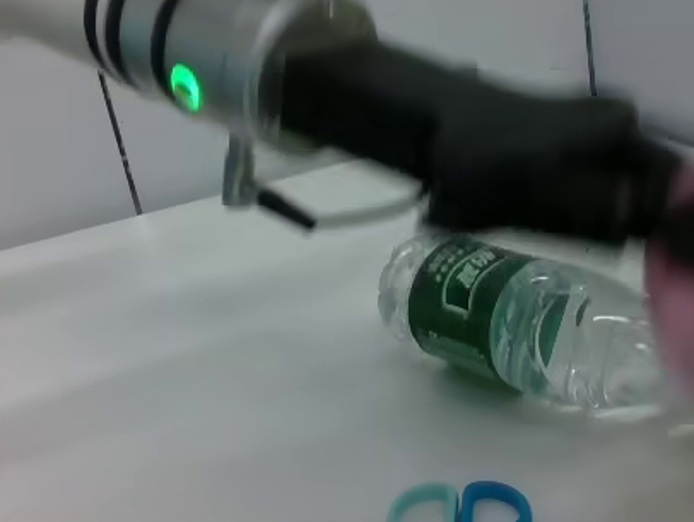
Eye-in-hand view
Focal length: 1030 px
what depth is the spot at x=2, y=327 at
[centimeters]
around 65.5 cm
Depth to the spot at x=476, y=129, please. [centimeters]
around 32.8 cm
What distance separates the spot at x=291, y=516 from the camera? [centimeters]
around 41.7 cm
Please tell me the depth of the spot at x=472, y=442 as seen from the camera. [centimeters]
around 44.2 cm
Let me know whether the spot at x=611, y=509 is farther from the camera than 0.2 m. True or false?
true
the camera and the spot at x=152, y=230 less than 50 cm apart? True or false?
false
